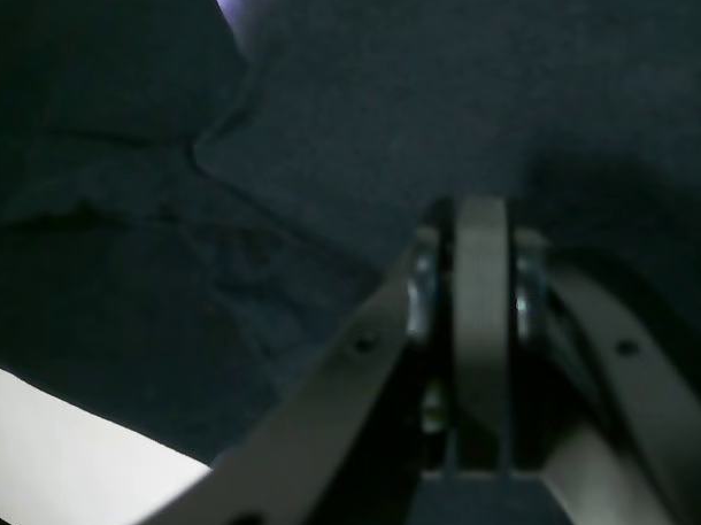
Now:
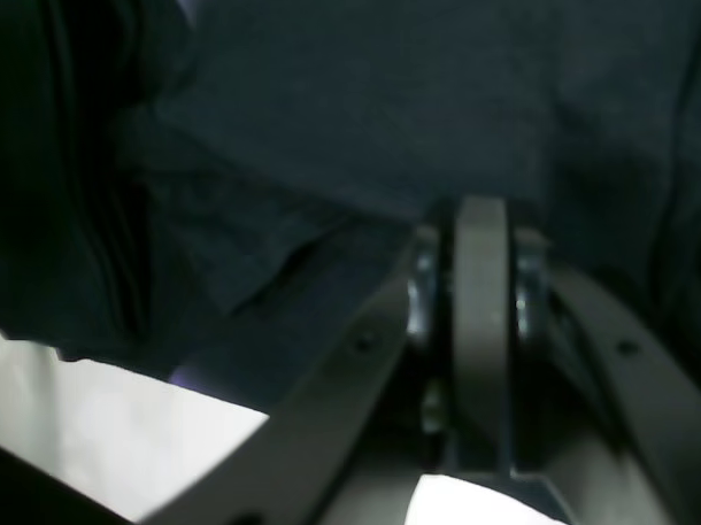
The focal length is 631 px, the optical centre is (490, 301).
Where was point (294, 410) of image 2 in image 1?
on the gripper
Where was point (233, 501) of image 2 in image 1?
on the gripper
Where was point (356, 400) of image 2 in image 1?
on the gripper
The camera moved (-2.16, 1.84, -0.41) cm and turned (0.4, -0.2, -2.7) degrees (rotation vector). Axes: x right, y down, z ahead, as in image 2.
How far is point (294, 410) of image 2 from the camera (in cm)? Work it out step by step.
In image 1: it moves with the camera, so can't triangulate
Estimated depth: about 7.3 cm
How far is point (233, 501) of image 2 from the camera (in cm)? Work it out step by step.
In image 1: it moves with the camera, so can't triangulate
Estimated depth: about 6.0 cm
